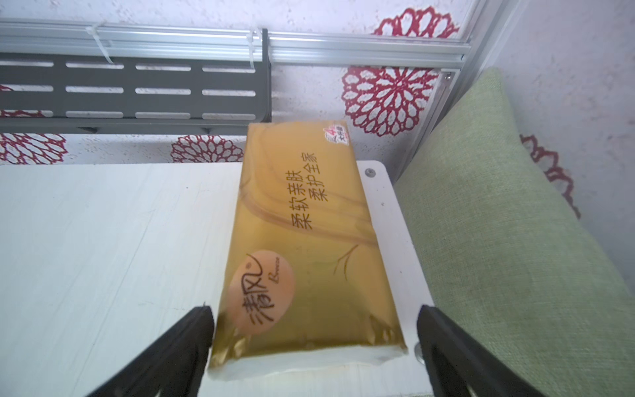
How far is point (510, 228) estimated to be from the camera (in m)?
0.19

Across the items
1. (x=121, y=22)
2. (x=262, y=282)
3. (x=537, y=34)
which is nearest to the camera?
(x=262, y=282)

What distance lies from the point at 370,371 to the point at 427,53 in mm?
382

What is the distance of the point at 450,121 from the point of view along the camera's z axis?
300mm

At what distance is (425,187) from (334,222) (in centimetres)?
21.8

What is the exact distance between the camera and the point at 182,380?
0.08 metres

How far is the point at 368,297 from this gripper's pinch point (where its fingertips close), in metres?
0.03

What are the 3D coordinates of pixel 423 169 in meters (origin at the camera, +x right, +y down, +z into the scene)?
(0.151, -0.033, 0.309)

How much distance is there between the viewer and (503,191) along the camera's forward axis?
211 millimetres

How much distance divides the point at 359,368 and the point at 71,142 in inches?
25.06

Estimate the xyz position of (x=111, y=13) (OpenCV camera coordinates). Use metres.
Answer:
(-0.277, -0.230, 0.302)

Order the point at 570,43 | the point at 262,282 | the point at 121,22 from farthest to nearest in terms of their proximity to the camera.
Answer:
the point at 121,22, the point at 570,43, the point at 262,282

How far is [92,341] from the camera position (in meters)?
0.15

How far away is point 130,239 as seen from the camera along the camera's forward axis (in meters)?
0.19

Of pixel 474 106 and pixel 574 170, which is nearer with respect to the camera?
pixel 574 170

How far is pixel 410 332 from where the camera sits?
0.16 metres

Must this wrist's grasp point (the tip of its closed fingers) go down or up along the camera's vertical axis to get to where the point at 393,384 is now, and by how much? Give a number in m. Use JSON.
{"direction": "down", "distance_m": 0.062}

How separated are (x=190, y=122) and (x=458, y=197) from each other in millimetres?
329

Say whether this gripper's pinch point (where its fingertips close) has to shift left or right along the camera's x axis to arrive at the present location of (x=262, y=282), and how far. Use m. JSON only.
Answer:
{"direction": "left", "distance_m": 0.023}

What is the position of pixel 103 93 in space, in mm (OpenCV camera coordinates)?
(-294, -131, 308)

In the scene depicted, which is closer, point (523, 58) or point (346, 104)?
point (523, 58)

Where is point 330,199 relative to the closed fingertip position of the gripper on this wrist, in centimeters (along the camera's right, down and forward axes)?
(0.8, -4.8, 3.3)

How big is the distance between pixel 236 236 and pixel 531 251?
0.23 metres

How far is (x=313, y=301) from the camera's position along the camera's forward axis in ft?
0.31

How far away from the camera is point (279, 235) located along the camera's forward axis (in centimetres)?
11.2

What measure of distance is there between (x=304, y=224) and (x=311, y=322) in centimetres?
4.3

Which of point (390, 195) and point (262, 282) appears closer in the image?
point (262, 282)
